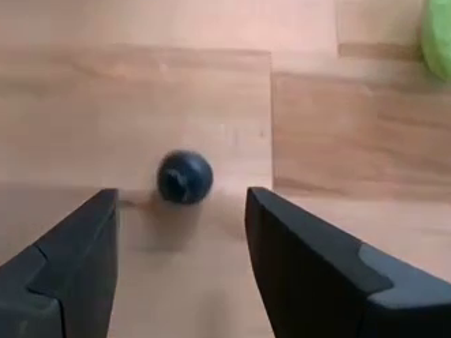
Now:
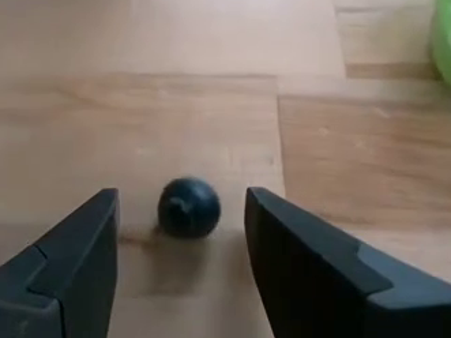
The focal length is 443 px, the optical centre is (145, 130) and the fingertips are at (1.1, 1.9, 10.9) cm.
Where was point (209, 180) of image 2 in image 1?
[204, 152]
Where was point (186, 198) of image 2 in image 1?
[183, 171]
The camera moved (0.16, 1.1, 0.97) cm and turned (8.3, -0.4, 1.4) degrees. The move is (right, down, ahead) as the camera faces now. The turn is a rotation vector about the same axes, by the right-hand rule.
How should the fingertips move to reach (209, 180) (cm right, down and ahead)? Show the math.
In image 1: (204, 152)
Lens distortion: small
With the camera's turn undone = (204, 152) rotated by (-8.3, 0.4, -1.4) degrees = (210, 216)
Disparity in y = 216 - 180 = 36 px
Pixels from centre = 216 - 130 = 86 px
Depth = (focal length * move down - pixels from centre * move ahead) / disparity = (443 * 1.1 - 86 * 0.97) / 36 = (487.3 - 83.42) / 36 = 403.88 / 36 = 11.2 cm
Right of the camera = (x - centre x) * depth / focal length = (209 - 145) * 11.2 / 443 = 1.6 cm
Down from the camera = (y - centre y) * depth / focal length = (180 - 130) * 11.2 / 443 = 1.3 cm
From the fingertips = (right, down, depth) - fingertips = (1.6, 1.3, 11.2) - (1.1, 1.9, 10.9) = (0.5, -0.6, 0.3) cm
Would closing now pinch that exact spot? yes
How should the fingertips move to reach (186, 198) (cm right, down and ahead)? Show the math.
In image 1: (183, 171)
Lens distortion: small
With the camera's turn undone = (183, 171) rotated by (-8.3, 0.4, -1.4) degrees = (189, 236)
Disparity in y = 236 - 198 = 38 px
Pixels from centre = 236 - 130 = 106 px
Depth = (focal length * move down - pixels from centre * move ahead) / disparity = (443 * 1.1 - 106 * 0.97) / 38 = (487.3 - 102.82) / 38 = 384.48 / 38 = 10.1 cm
Right of the camera = (x - centre x) * depth / focal length = (186 - 145) * 10.1 / 443 = 0.9 cm
Down from the camera = (y - centre y) * depth / focal length = (198 - 130) * 10.1 / 443 = 1.6 cm
From the fingertips = (right, down, depth) - fingertips = (0.9, 1.6, 10.1) - (1.1, 1.9, 10.9) = (-0.2, -0.3, -0.8) cm
Would closing now pinch that exact spot? yes
